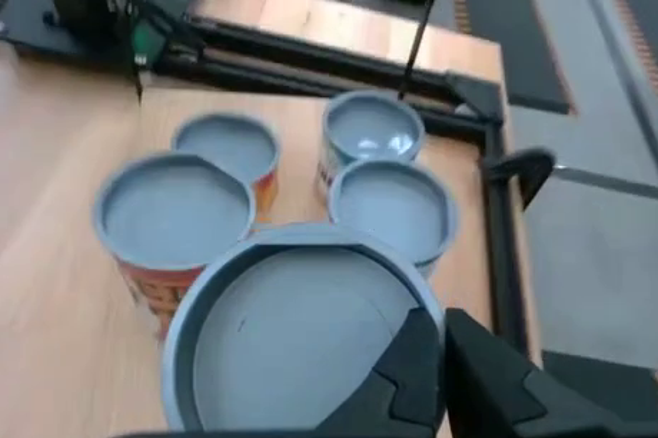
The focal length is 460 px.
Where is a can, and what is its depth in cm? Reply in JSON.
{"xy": [173, 208], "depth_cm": 20.3}
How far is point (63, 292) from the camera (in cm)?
29.0
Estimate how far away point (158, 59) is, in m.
0.392
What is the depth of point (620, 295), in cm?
141.8
